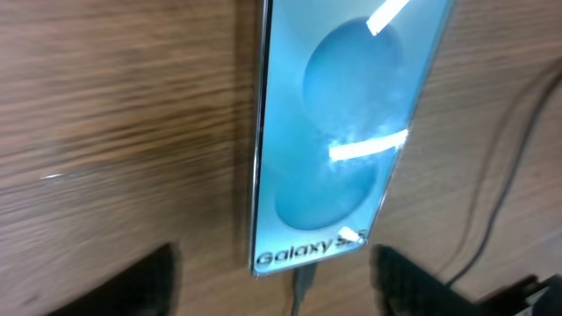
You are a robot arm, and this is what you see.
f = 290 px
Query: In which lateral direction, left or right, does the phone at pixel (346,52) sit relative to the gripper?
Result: right
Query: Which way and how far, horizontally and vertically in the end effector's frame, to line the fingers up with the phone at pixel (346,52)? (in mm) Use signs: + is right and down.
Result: 23, -62
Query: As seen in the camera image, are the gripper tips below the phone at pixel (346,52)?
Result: yes
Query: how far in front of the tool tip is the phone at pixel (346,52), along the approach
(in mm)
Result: 31
